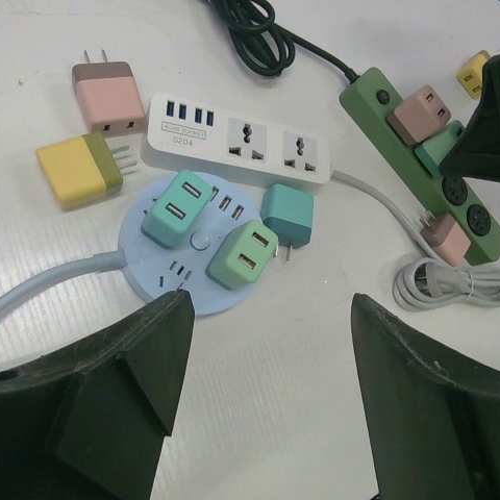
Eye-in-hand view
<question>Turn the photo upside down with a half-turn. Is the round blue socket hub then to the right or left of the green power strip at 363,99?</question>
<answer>right</answer>
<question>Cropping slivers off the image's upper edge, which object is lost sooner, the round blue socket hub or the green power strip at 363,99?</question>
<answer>the green power strip</answer>
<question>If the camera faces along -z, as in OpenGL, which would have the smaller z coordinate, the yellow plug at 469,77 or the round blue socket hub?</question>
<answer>the yellow plug</answer>
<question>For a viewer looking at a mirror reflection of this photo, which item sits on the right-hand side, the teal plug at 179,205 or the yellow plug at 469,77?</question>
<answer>the teal plug</answer>
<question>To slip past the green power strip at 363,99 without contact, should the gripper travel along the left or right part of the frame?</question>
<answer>left</answer>
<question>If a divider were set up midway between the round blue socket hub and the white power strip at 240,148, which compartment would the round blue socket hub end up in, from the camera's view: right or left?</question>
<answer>left</answer>
